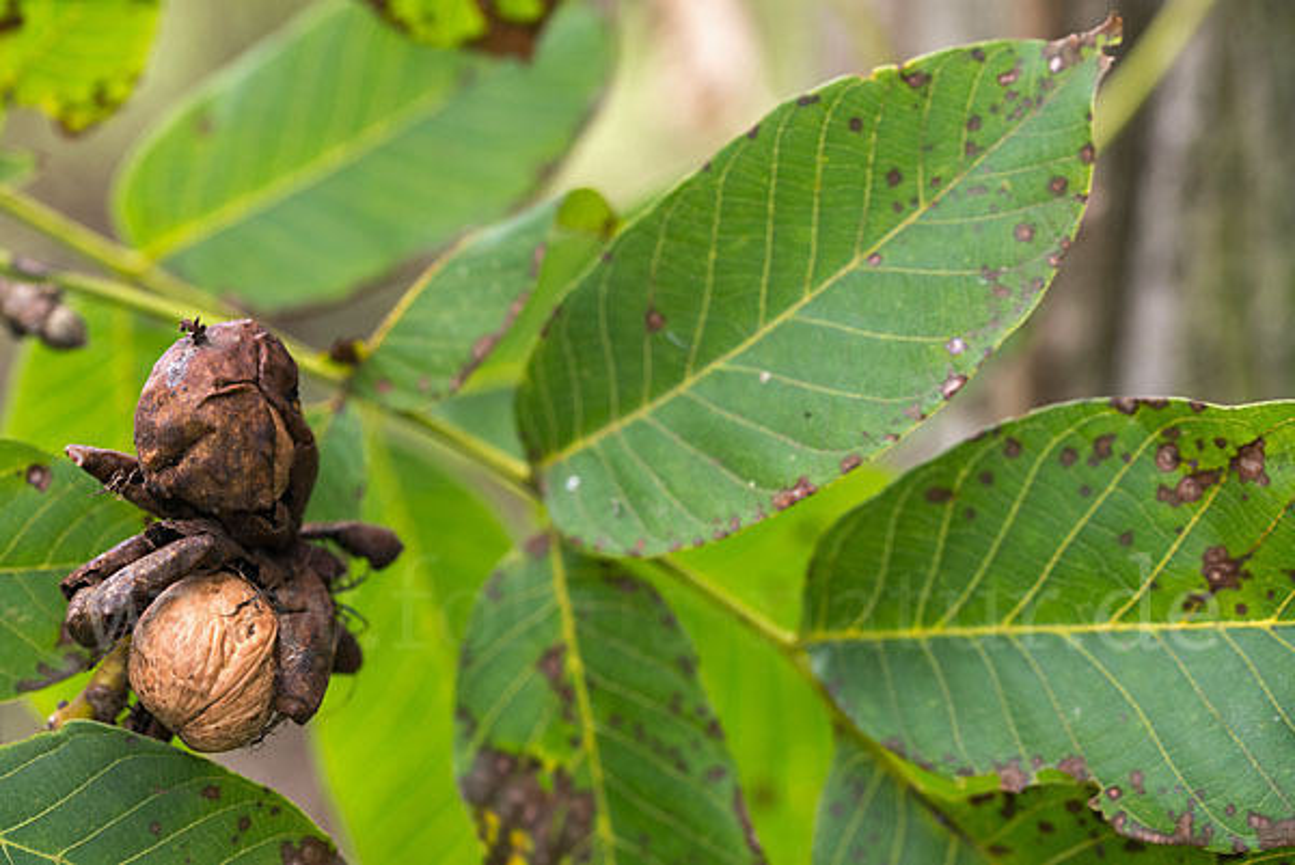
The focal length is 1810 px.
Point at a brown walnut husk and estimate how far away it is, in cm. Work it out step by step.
Pixel: (229, 432)
Endpoints: (195, 328), (266, 544)
Span in the image = sqrt((266 - 195)**2 + (544 - 328)**2) = 227 px
Physical span ~ 4.2 cm
Depth = focal length * physical span / span in the image = 1810 * 4.2 / 227 = 33.5 cm
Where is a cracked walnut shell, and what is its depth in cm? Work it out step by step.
Pixel: (208, 661)
Endpoints: (201, 574), (214, 749)
Span in the image = sqrt((214 - 201)**2 + (749 - 574)**2) = 175 px
Physical span ~ 3.2 cm
Depth = focal length * physical span / span in the image = 1810 * 3.2 / 175 = 33.1 cm
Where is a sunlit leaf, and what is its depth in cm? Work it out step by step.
Pixel: (812, 294)
Endpoints: (549, 501), (1114, 39)
Span in the image = sqrt((1114 - 549)**2 + (501 - 39)**2) = 730 px
Physical span ~ 15.2 cm
Depth = focal length * physical span / span in the image = 1810 * 15.2 / 730 = 37.7 cm
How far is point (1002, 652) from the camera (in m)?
0.381
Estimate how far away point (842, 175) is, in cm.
37.6
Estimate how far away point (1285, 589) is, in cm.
35.4
